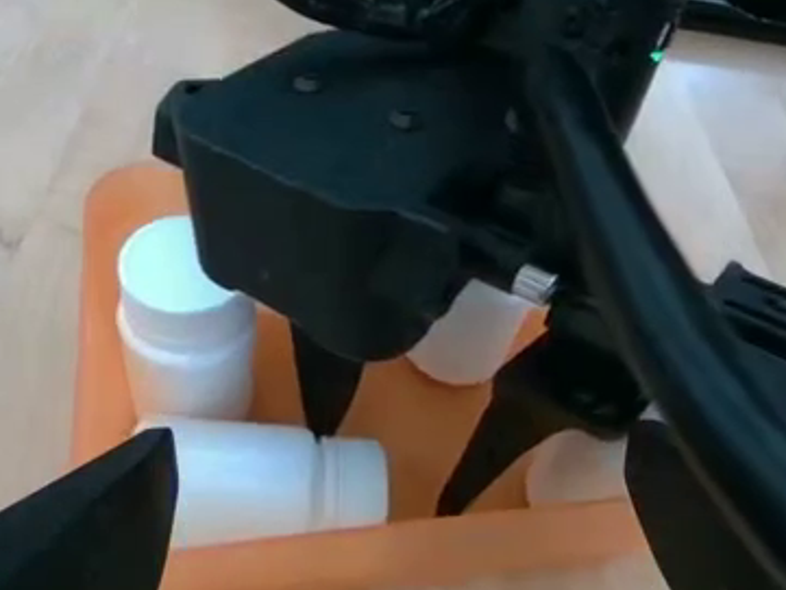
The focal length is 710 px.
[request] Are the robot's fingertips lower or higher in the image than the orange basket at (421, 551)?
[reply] Higher
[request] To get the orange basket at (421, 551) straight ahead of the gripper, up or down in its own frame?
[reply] Down
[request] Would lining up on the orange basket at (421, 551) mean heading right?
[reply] Yes
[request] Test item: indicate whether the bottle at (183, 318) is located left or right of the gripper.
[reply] Left
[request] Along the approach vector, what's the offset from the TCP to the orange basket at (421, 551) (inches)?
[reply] Around 2.7 in
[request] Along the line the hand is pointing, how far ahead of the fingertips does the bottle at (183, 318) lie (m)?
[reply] Around 0.082 m
